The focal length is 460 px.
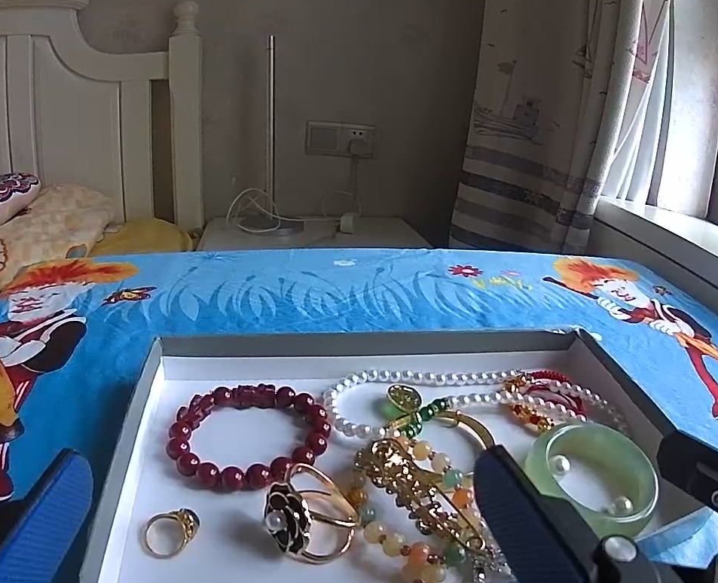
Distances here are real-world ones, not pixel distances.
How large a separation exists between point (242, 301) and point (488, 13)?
903 millimetres

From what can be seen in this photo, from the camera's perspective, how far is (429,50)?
1.082 m

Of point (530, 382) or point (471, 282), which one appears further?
point (471, 282)

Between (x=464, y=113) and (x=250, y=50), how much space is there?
22.60 inches

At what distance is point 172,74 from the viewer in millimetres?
935

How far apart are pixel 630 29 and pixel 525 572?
2.554ft

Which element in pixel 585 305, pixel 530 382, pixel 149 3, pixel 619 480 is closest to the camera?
pixel 619 480

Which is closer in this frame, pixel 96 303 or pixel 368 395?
pixel 368 395

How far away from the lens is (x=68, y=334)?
294 mm

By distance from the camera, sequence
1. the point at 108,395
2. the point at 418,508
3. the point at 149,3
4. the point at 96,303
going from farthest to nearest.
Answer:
the point at 149,3, the point at 96,303, the point at 108,395, the point at 418,508

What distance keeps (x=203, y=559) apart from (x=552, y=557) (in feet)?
0.459

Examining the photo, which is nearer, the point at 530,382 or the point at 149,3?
the point at 530,382

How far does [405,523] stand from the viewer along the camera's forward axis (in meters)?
0.184

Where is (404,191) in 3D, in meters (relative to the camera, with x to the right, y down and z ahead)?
(0.125, -0.266, 1.224)

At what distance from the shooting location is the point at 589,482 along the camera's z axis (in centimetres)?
21.3

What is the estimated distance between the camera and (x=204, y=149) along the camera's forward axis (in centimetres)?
106.2

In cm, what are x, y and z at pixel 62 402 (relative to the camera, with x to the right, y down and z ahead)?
(-17.4, 6.5, 22.8)

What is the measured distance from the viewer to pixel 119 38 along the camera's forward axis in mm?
903

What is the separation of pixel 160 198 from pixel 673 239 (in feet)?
3.581

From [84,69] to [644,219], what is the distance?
1.202 m

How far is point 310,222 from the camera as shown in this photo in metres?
1.125

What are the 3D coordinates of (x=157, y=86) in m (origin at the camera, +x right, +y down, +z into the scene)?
(-0.459, -0.503, 0.958)

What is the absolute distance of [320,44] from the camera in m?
1.025
